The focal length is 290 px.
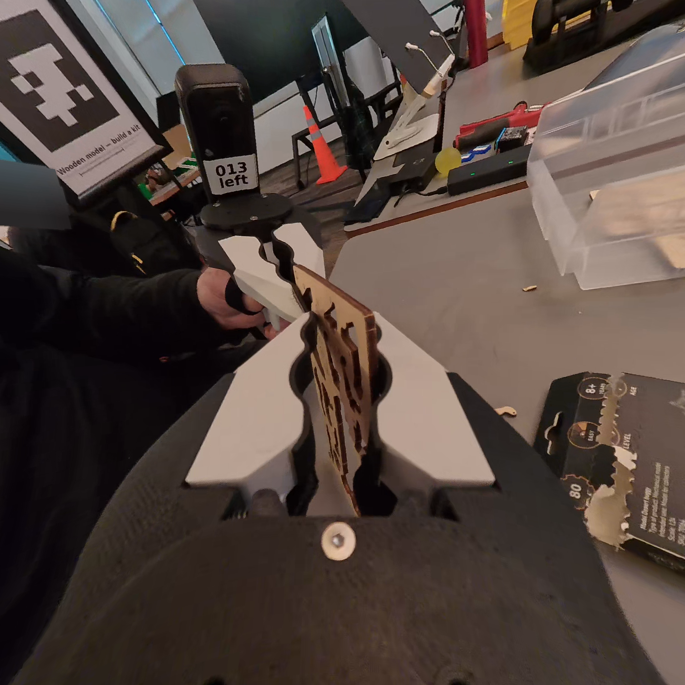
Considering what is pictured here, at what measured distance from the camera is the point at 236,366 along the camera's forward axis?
39.2 centimetres

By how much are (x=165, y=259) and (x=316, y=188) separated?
2.583 m

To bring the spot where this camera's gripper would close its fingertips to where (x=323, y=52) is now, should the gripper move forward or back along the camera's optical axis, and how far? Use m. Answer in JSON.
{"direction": "forward", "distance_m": 1.189}

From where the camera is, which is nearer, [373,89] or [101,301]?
[101,301]

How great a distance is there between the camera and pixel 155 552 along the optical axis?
5.1 centimetres

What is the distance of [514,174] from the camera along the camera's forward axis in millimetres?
432

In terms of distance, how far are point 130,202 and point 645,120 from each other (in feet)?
5.068

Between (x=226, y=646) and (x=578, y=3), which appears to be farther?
(x=578, y=3)

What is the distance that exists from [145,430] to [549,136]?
0.539m

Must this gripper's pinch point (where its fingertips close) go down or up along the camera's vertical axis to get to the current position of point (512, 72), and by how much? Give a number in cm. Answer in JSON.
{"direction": "up", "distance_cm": 74.8}

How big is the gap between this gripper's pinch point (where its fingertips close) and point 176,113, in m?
2.834

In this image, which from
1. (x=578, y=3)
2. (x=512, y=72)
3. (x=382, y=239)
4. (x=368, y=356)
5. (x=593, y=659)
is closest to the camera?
(x=593, y=659)

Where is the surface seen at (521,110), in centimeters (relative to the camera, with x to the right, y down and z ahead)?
(34.0, -44.1, 54.6)

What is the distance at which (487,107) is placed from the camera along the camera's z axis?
2.313ft

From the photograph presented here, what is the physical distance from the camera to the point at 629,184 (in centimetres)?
18.7

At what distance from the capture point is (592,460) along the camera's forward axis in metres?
0.157

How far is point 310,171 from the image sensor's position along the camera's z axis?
391.9cm

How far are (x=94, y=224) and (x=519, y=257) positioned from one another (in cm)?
143.4

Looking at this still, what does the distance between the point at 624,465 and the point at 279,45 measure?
394.8 cm

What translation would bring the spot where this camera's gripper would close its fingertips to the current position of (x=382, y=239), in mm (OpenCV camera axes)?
(67, -157, 328)

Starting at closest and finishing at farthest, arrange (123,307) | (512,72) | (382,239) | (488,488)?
(488,488), (123,307), (382,239), (512,72)

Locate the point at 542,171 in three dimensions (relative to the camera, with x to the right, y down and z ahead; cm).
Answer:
(23.1, -19.7, 33.1)

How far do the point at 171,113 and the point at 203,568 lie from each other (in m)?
2.948

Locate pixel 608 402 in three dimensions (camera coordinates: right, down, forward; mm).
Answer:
(159, 36, 172)

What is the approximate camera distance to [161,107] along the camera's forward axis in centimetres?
202.5

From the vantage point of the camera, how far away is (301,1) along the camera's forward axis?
2490 mm

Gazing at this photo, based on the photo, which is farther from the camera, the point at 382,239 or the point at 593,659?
the point at 382,239
